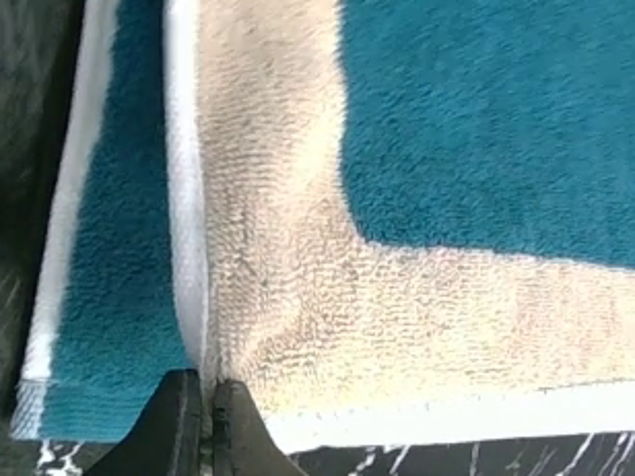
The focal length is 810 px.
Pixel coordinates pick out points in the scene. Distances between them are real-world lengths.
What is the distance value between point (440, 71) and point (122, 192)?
90 millimetres

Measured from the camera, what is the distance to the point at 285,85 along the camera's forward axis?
0.614 feet

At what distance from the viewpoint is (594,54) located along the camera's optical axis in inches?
9.94

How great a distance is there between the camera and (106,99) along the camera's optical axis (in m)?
0.17

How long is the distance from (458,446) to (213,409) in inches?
9.07

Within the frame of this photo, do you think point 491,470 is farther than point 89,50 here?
Yes

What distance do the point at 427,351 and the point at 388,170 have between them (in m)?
0.05

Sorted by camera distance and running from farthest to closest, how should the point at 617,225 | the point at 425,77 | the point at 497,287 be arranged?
1. the point at 617,225
2. the point at 497,287
3. the point at 425,77

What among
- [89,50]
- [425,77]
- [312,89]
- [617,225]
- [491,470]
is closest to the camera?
[89,50]

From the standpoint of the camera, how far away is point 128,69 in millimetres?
169

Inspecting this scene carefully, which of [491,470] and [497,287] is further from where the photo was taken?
[491,470]

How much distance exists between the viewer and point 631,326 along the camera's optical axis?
0.952 ft

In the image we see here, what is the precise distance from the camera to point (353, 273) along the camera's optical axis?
7.98 inches

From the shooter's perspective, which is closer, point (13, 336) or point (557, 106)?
point (13, 336)

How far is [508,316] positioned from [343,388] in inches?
2.58

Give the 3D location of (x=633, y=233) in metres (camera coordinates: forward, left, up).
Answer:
(0.285, -0.106, 0.001)

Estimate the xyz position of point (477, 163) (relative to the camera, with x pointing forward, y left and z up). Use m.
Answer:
(0.228, -0.043, 0.020)

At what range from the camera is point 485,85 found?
0.23 m

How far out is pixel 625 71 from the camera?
0.27 meters

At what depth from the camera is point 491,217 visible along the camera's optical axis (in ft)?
0.77

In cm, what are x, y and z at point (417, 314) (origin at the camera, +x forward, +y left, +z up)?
(21.7, -2.6, -2.0)

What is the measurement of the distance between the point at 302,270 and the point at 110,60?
0.07 meters

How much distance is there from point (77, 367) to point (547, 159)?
14.8cm
